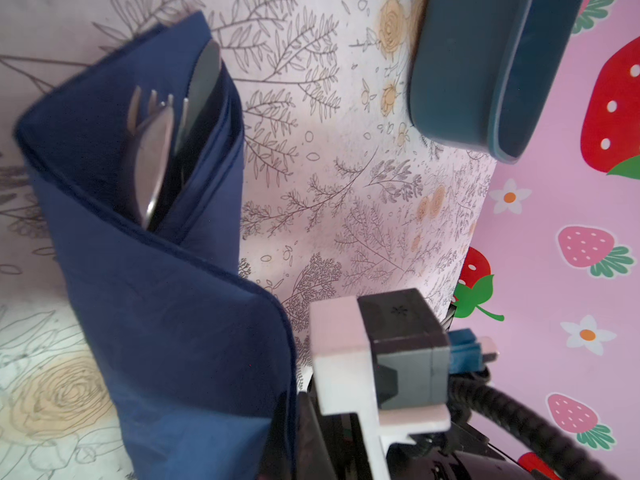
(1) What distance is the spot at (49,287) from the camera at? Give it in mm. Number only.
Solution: 83
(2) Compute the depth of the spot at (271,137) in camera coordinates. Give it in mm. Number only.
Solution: 138
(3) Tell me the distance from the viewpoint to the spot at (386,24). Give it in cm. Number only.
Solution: 18.1
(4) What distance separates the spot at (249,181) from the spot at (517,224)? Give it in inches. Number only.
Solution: 23.1
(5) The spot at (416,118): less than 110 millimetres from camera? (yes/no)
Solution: No.
